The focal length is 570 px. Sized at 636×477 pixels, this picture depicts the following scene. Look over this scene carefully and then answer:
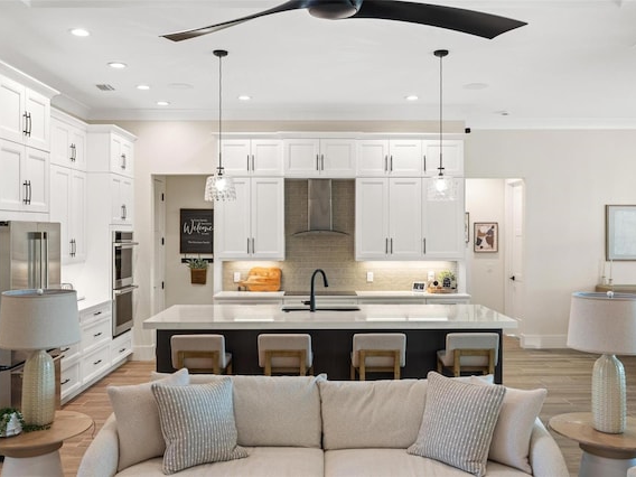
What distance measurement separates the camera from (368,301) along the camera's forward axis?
6577 mm

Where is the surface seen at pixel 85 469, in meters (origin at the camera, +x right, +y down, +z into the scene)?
(-1.03, 1.02, 2.51)

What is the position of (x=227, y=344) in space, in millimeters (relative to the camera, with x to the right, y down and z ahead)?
(-707, 830, 4462)

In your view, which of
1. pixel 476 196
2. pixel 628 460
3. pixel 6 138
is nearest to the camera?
pixel 628 460

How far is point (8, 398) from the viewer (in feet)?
13.1

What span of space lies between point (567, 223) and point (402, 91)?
327 cm

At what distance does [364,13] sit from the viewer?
250 centimetres

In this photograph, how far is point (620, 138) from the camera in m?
7.71

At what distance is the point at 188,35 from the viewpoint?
257cm

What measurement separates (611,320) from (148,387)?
234 cm

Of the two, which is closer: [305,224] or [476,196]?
[305,224]

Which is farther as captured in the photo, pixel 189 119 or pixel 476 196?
pixel 476 196

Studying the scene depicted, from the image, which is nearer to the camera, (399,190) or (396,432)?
(396,432)

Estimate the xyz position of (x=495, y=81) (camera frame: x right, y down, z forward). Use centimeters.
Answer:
(178, -158, 570)

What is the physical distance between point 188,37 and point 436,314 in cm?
298

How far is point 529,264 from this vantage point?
25.3 feet

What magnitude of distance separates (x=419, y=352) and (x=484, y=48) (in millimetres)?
2525

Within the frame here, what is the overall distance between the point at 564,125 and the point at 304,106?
3.58 m

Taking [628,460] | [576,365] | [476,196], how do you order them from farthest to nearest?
[476,196] → [576,365] → [628,460]

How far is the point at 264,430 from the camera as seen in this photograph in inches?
117

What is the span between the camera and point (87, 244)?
6263mm

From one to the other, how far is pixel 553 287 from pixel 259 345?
5.15m

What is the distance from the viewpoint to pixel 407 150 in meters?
6.86
